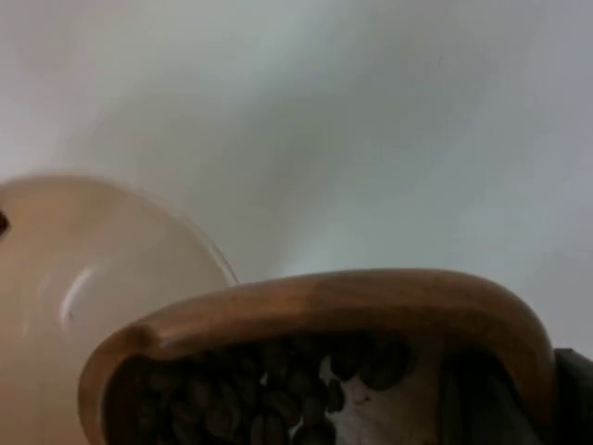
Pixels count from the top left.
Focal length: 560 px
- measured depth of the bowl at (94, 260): 13.1 inches
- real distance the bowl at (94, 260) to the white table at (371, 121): 7.1 inches
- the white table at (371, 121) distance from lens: 13.0 inches
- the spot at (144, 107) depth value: 13.0 inches
